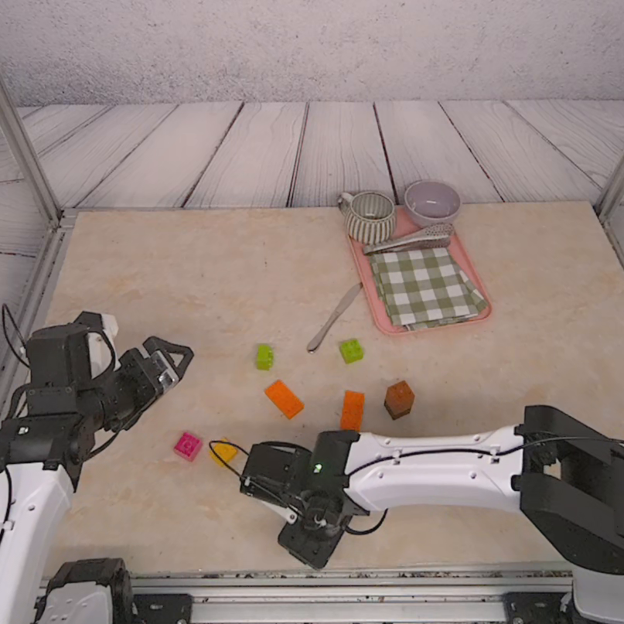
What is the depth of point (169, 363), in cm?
71.2
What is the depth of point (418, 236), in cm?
113.2
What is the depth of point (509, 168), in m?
1.204
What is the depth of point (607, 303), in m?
1.083
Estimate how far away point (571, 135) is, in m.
1.143
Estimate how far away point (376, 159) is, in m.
1.184
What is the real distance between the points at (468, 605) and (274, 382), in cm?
41.6
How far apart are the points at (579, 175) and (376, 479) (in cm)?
92.2
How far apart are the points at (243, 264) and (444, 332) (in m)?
0.404
